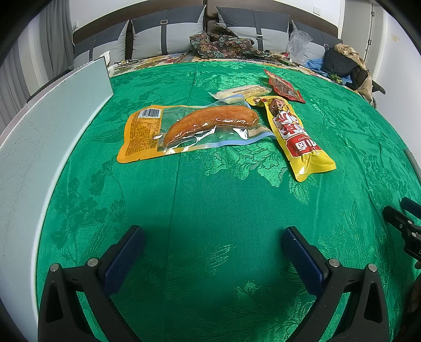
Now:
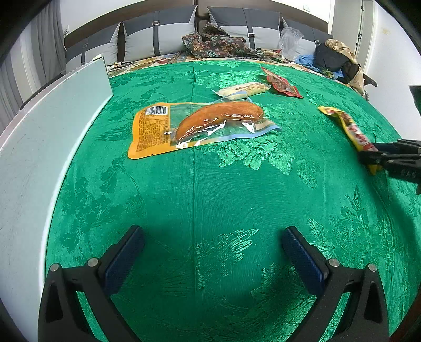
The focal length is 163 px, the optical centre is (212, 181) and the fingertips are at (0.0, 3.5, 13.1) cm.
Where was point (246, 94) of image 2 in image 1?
[243, 97]
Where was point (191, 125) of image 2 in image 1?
[180, 130]
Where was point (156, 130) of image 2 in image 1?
[146, 135]
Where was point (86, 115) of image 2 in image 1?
[84, 115]
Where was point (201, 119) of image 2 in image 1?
[191, 124]
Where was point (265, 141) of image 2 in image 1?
[257, 149]
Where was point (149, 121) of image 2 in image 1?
[140, 124]
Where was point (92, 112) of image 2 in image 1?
[91, 112]
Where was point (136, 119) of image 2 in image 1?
[129, 121]
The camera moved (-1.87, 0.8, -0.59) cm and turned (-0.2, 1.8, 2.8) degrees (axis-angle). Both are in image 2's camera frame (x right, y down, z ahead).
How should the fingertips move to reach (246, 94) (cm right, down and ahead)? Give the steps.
Match in image 1: (243, 97)
Lens distortion: too large to triangulate
Depth by eye ≈ 21.7 cm
Right of the camera ≈ 5.1 cm
Down from the camera ≈ -13.1 cm
From the fingertips = (right, down, depth) − fingertips = (5.1, -13.1, 21.7) − (0.0, 3.5, 13.1) = (5.1, -16.6, 8.6) cm
If I closed now, would that point be between the fingertips? no
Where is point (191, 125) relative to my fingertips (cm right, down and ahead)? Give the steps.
Match in image 1: (180, 130)
Lens distortion: small
With the camera's turn undone = (180, 130) rotated by (0.2, -1.8, -2.8) degrees = (172, 131)
Parallax in x = 172 − 191 = -19 px
Pixels from centre = 172 − 212 = -40 px
Depth = (focal length × move right − pixels from centre × move ahead) / parallax = (163 × (-1.87) − (-40) × (-0.59)) / (-19) = (-304.81 − 23.6) / (-19) = -328.41 / (-19) = 17.3 cm
Right of the camera ≈ -2.3 cm
Down from the camera ≈ -6.3 cm
From the fingertips = (right, down, depth) − fingertips = (-2.3, -6.3, 17.3) − (0.0, 3.5, 13.1) = (-2.3, -9.8, 4.2) cm
If I closed now, would that point be between the fingertips? no
